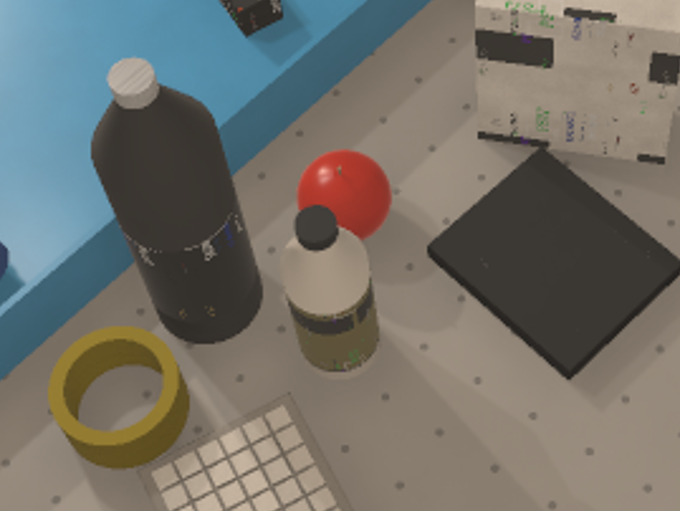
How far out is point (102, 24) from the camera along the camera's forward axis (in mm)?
1421

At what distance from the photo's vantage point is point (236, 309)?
1.228m

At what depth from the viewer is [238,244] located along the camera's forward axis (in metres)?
1.170

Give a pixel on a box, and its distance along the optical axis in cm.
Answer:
(580, 54), 118.7 cm

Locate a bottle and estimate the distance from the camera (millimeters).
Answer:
(329, 297), 1110 millimeters

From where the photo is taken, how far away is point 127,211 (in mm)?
1083

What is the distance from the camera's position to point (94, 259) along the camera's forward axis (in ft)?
4.105

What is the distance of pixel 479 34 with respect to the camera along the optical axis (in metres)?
1.194

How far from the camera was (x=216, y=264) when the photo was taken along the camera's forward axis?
45.52 inches

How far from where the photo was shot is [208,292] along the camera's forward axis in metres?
1.183
